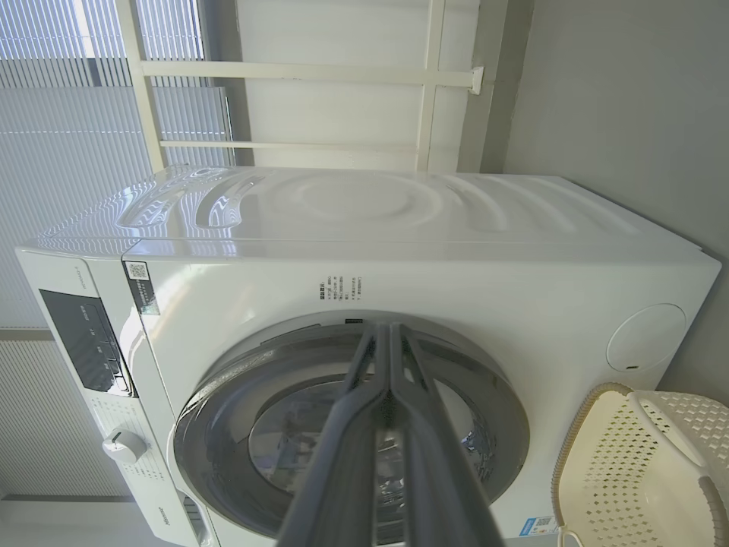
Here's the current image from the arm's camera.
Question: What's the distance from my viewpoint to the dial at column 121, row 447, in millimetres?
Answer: approx. 498 mm

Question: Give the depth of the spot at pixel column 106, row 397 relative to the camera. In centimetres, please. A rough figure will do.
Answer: approx. 48 cm

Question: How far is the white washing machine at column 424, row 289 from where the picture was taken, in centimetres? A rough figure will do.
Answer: approx. 41 cm

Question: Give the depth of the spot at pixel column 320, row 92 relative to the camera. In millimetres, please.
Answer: approx. 1091 mm

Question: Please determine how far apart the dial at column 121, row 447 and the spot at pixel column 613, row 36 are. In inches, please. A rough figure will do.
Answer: approx. 39 in

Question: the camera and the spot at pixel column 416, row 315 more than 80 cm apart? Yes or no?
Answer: no

